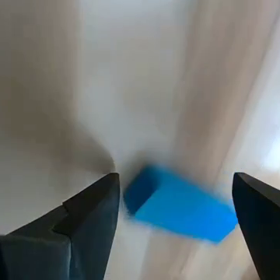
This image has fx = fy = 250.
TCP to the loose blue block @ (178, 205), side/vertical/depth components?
For the tool tip to get to the loose blue block @ (178, 205), move it 0.003 m right, 0.017 m down and 0.009 m forward.

